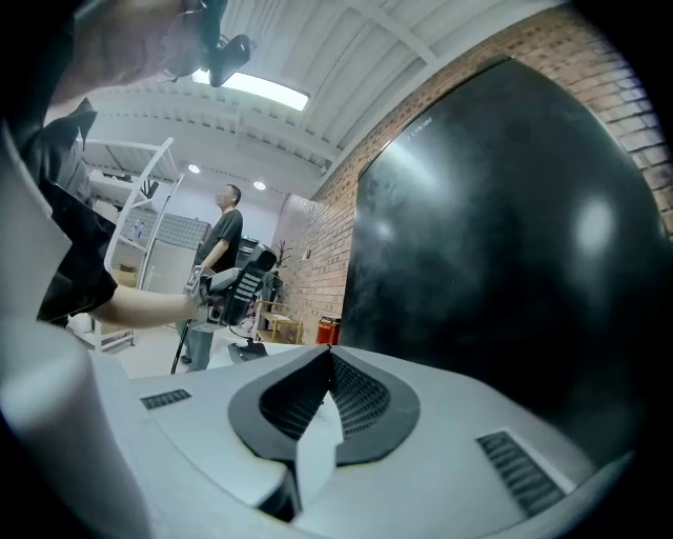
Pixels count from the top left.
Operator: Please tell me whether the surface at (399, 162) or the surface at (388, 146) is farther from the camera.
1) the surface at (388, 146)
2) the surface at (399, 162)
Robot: 1
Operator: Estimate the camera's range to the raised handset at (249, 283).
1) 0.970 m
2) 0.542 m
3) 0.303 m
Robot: 3
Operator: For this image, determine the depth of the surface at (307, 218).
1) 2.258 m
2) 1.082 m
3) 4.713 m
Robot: 1
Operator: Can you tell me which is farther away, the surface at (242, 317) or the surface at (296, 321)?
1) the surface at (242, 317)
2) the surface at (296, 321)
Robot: 2
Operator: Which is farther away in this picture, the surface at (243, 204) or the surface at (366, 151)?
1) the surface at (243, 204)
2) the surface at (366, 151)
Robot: 1
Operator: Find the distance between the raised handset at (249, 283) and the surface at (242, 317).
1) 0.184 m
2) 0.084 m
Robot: 2
